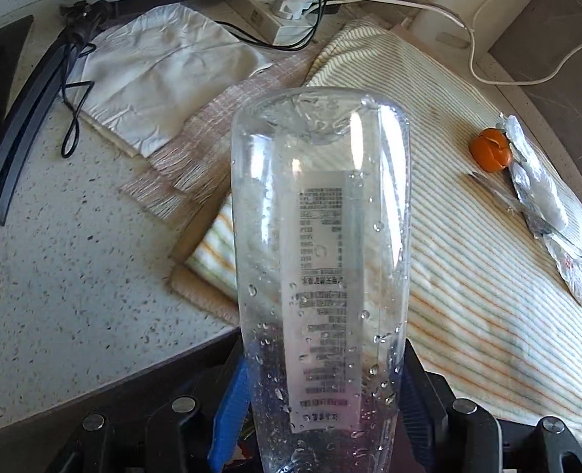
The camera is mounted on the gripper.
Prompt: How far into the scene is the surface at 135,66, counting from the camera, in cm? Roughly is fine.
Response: 24

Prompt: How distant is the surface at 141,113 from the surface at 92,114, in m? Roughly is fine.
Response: 0.04

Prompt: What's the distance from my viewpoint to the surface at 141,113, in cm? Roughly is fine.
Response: 22

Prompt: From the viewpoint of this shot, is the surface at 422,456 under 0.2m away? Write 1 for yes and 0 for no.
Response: 1

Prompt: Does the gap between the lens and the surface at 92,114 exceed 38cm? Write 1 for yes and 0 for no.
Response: 0

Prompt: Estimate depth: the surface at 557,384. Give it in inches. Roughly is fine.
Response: 8

